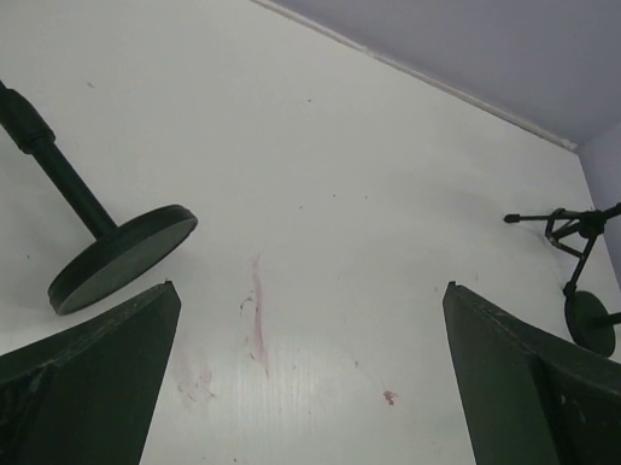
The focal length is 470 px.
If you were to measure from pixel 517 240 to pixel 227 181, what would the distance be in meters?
0.465

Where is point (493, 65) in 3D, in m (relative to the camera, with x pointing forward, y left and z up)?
(0.740, -0.293, 0.266)

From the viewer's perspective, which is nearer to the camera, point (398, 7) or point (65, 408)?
point (65, 408)

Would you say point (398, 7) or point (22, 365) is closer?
point (22, 365)

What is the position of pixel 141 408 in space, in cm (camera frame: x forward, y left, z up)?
(12.3, 4.4, -4.6)

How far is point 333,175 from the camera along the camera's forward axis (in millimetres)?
549

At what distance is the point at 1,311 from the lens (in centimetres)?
33.2

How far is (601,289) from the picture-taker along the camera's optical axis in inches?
30.83

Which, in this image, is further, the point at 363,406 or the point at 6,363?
the point at 363,406

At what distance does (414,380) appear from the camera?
0.498 metres

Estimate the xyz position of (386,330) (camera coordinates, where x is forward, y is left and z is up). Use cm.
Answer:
(50.4, -8.2, -10.6)

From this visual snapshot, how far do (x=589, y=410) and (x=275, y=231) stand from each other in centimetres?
42.0

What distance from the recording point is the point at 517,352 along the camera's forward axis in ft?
0.295

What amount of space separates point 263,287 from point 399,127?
331 mm

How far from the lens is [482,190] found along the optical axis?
0.703 meters

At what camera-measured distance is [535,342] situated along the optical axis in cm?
9.3

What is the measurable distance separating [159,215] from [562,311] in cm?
63.1

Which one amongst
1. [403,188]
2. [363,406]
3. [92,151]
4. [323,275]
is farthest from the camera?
[403,188]

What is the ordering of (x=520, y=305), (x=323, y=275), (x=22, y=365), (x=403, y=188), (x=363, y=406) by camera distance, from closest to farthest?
(x=22, y=365) < (x=363, y=406) < (x=323, y=275) < (x=403, y=188) < (x=520, y=305)

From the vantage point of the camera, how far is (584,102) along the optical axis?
32.92 inches

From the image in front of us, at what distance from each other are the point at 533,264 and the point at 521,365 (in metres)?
0.683

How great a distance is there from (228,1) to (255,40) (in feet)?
0.185

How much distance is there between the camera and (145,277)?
0.393m
